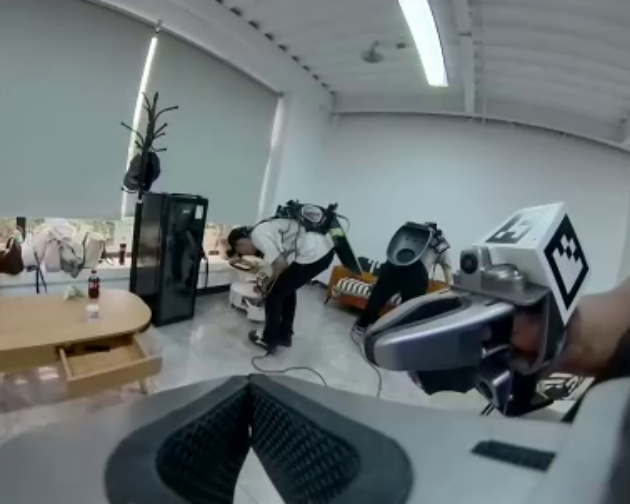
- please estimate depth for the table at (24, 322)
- ~57.5 centimetres
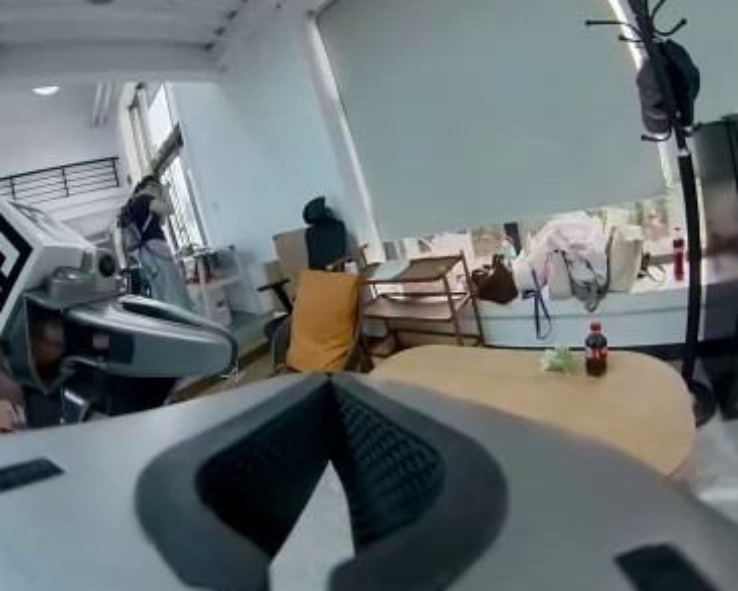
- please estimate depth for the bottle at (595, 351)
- ~76.7 centimetres
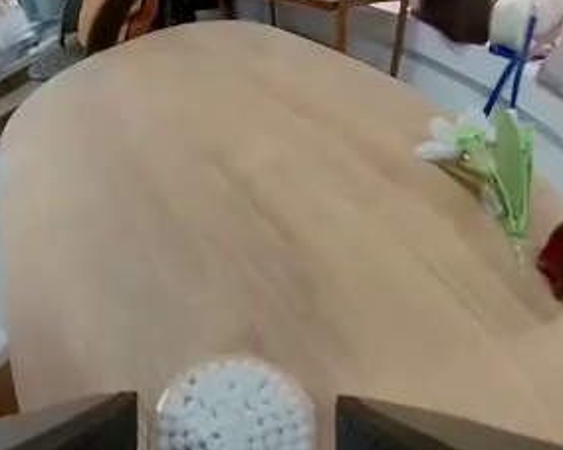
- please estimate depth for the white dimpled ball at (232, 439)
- ~8.0 centimetres
